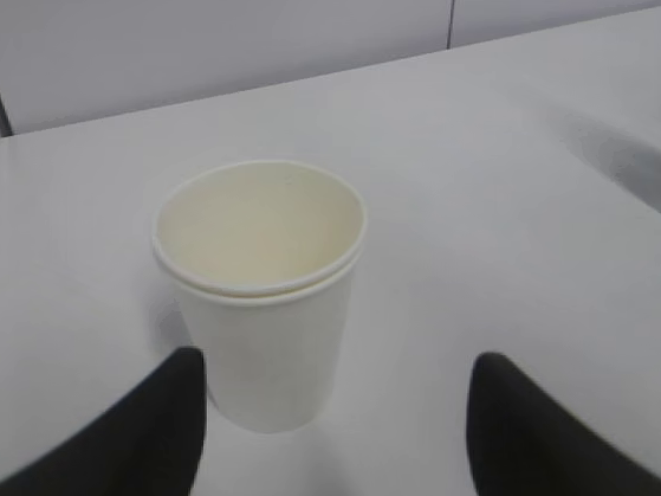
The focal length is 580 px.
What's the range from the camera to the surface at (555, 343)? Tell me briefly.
I'd say 26.3 cm.
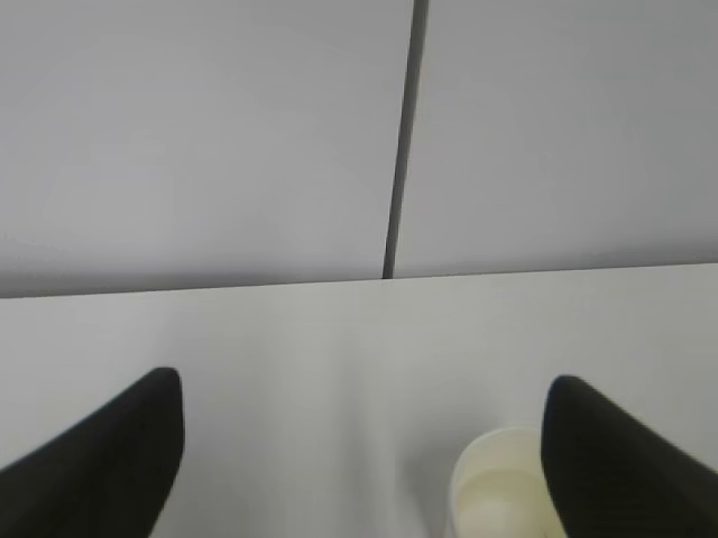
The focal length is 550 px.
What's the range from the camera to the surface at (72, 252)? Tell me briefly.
I'd say 38.7 cm.
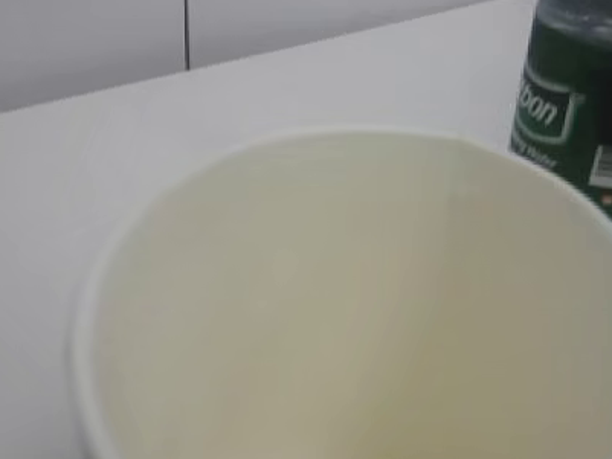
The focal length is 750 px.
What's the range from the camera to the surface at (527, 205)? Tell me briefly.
I'd say 10.9 cm.
